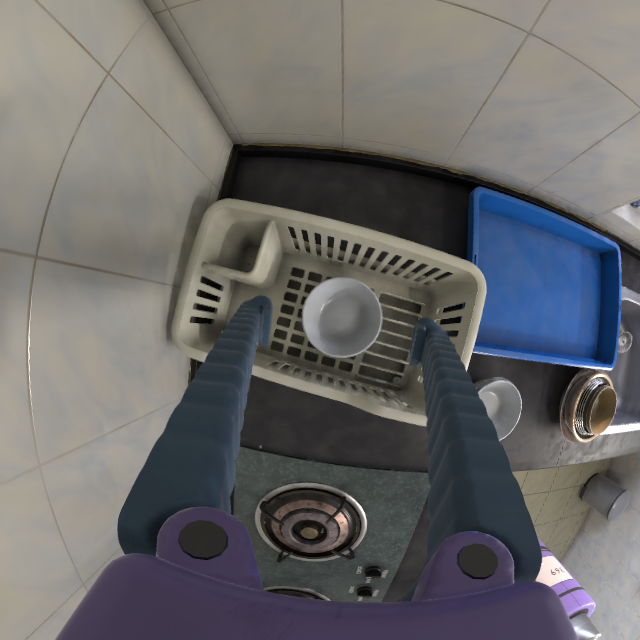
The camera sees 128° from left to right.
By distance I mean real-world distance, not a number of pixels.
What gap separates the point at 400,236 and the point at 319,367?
28.8 centimetres

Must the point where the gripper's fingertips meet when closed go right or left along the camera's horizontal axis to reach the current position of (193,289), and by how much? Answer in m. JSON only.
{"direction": "left", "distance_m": 0.220}

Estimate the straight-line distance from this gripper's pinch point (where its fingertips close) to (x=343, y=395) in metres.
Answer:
0.148

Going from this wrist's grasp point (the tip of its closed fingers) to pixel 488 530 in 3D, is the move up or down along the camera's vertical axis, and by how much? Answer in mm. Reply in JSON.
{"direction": "down", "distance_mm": 41}

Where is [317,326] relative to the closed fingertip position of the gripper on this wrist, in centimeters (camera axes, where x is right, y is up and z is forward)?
(-2.8, -0.1, 15.4)

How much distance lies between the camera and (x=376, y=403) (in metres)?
0.392

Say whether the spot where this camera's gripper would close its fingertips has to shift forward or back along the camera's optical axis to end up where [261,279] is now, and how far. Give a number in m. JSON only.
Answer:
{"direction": "forward", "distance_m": 0.151}

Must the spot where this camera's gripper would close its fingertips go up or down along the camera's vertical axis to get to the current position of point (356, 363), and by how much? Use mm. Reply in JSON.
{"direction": "down", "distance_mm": 68}

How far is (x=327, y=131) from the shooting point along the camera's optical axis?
44.3cm

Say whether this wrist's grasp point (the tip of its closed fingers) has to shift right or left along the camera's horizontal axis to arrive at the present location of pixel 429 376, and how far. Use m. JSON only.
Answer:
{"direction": "right", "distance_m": 0.050}

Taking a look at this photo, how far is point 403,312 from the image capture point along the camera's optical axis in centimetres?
51.3

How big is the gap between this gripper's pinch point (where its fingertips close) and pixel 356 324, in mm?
164

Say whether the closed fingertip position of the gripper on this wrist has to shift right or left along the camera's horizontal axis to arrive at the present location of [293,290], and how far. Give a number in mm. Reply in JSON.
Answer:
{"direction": "left", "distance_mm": 71}

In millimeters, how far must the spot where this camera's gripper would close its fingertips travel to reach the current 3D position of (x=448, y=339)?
111

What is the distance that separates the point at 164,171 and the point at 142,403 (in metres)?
0.340

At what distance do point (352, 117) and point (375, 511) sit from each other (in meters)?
0.755

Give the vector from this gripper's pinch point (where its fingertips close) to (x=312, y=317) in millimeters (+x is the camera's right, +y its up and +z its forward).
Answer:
(-35, 13, 147)

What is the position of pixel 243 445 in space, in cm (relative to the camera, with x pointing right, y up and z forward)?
(-15.6, -25.7, 53.5)

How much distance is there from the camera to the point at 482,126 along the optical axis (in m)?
0.328

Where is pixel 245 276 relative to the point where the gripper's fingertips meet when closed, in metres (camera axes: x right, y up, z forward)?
(-0.134, 0.073, 0.109)
